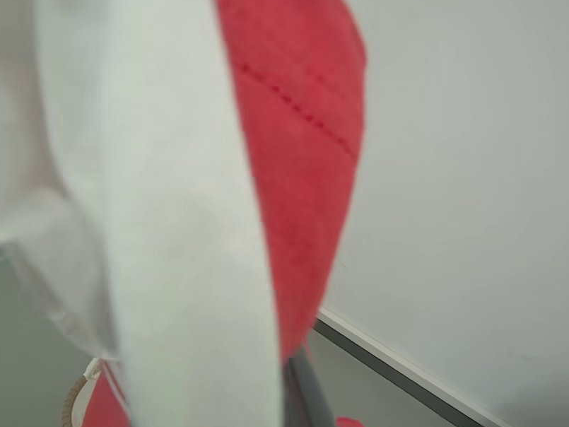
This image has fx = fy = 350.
Guess how far the point at (362, 19) is from the lens. Report lengths in cm. Tell me briefly. Answer: Around 50.9cm.
I want to know how far the point at (414, 30) is from the camera. Report lengths in cm. Tell me briefly. Answer: Depth: 48.7cm.
From where this photo was taken, how far away is the point at (468, 40) in cm? Tell me briefly. Answer: Looks like 45.4cm.
Would the point at (369, 16) be more than 80cm from the camera in this shot? Reply YES or NO. Answer: NO
The point at (415, 397) is less than 90cm from camera, true? Reply YES or NO. Answer: YES
Along the viewing direction, how far away is the point at (420, 125) in cm? Tell me briefly. Answer: Somewhere near 52.4cm.
What depth does the camera see the point at (339, 313) at in cm? Tell me briefly. Answer: About 75.7cm from the camera.
